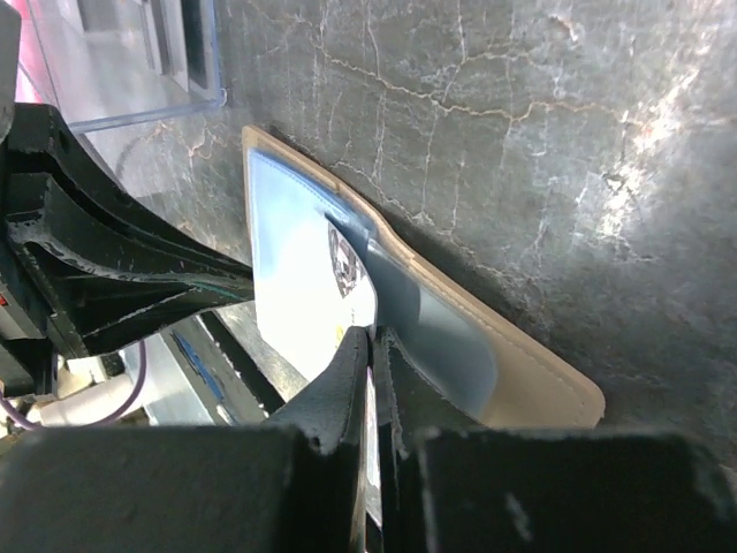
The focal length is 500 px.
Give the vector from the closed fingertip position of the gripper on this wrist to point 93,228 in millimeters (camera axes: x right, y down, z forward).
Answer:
(-93, -34, 17)

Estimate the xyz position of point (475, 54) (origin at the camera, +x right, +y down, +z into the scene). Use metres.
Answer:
(0.023, -0.047, 0.105)

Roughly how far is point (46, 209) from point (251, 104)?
86 mm

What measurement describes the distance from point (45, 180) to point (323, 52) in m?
0.089

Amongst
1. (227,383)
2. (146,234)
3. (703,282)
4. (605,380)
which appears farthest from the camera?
(227,383)

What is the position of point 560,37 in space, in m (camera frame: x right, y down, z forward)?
(0.035, -0.043, 0.089)

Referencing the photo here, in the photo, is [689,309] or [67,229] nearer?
[689,309]

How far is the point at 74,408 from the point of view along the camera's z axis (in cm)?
91.5

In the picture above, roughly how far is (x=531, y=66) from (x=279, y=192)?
0.356 ft

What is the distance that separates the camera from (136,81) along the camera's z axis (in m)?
0.305

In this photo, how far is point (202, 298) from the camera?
0.228 m

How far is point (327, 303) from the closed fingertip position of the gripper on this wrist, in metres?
0.034

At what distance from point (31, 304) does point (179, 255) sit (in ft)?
0.189

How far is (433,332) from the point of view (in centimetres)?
13.8

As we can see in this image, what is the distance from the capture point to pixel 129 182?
0.431 meters

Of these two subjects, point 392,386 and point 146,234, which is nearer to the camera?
point 392,386

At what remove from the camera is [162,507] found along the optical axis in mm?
30

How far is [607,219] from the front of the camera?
0.304 feet

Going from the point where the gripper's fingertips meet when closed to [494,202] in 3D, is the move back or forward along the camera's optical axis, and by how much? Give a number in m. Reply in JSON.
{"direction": "back", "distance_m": 0.036}

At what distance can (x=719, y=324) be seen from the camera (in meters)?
0.082

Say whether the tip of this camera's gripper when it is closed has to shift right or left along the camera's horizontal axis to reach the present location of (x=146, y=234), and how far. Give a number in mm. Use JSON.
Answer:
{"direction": "left", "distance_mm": 87}

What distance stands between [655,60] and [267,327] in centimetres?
18.2

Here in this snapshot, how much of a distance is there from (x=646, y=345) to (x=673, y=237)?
22 millimetres

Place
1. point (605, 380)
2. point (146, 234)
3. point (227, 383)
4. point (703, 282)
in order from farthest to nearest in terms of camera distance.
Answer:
point (227, 383) → point (146, 234) → point (605, 380) → point (703, 282)

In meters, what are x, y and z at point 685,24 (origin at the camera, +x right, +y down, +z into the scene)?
(0.047, -0.038, 0.073)

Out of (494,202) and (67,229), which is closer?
(494,202)

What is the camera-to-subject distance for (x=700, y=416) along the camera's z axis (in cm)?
9.0
